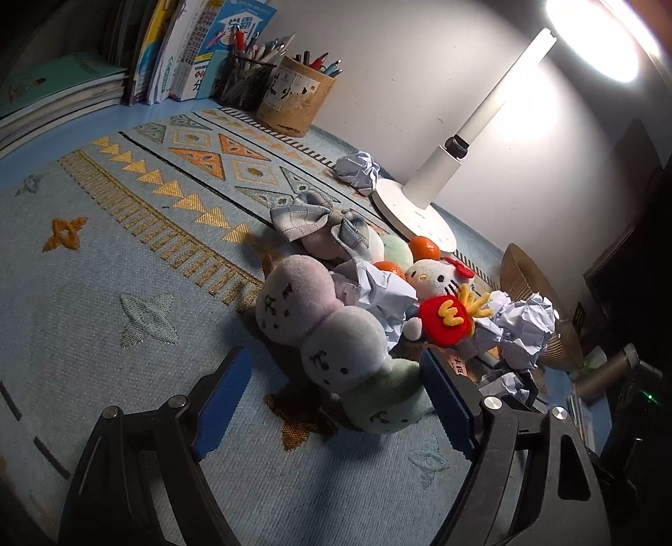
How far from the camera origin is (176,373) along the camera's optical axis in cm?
10.7

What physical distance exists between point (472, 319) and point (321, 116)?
0.422 metres

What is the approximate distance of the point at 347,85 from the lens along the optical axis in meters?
0.357

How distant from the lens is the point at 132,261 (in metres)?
0.127

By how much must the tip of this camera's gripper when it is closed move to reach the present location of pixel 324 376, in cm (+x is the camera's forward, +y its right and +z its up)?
(-1.3, -0.4, -1.1)

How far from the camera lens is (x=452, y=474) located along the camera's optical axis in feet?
0.452

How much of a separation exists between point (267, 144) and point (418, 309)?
0.290 m

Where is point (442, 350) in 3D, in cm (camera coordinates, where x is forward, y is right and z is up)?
(18.6, 8.7, -5.5)

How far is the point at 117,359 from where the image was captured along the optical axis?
3.63 inches

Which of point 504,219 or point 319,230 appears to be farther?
point 504,219

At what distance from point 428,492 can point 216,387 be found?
15.5cm

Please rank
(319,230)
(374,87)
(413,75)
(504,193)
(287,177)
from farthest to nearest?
(504,193)
(374,87)
(413,75)
(287,177)
(319,230)

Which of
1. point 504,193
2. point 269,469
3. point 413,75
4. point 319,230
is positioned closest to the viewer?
point 269,469

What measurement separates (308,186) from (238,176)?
85mm

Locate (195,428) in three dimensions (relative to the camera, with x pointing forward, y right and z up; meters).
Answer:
(0.060, -0.041, -0.044)

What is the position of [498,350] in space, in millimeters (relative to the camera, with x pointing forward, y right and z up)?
(278, 216, -91)

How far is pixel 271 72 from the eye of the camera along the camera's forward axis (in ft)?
1.090

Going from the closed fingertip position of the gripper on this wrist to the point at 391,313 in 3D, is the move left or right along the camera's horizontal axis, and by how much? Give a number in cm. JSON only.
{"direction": "right", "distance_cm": 3.3}

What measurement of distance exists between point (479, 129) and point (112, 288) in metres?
0.446

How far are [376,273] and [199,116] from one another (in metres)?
0.352

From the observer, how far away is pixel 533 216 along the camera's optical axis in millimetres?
388

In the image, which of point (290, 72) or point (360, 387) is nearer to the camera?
point (360, 387)

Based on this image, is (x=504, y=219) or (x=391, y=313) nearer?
(x=391, y=313)

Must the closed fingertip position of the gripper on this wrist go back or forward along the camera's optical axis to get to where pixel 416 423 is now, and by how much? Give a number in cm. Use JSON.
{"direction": "forward", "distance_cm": 2.6}

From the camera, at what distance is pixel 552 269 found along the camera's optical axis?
1.409 ft

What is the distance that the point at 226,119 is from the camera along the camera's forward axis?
0.311 metres

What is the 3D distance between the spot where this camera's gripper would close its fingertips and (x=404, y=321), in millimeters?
57
